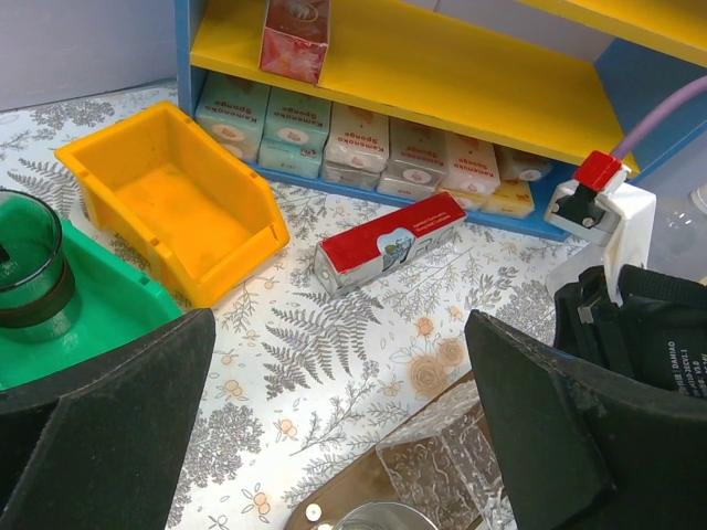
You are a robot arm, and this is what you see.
To be in line with the red carton @ (367, 251), the fingertips should slide 23 mm right.
